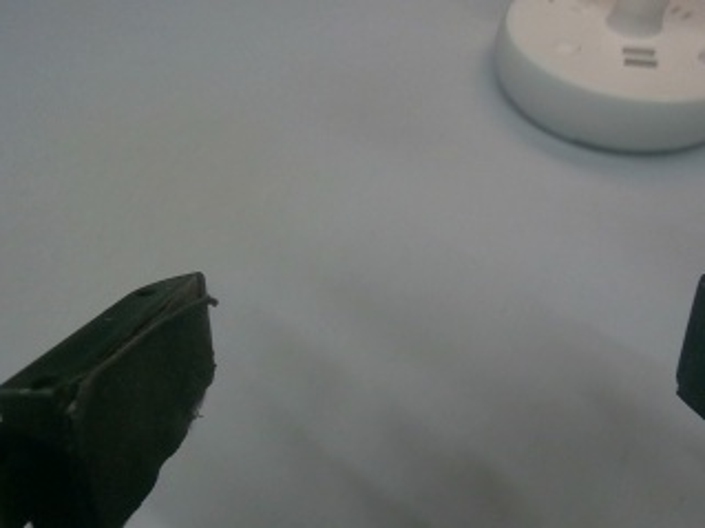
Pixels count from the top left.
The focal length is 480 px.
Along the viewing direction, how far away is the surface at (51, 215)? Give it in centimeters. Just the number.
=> 20.8
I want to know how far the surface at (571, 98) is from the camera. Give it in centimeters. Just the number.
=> 19.0
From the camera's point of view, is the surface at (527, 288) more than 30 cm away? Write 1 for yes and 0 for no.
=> 0
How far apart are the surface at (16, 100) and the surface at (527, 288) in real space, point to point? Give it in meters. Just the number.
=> 0.268
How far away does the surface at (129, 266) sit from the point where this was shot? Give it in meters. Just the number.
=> 0.188
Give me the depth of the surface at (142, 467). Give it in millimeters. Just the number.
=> 70
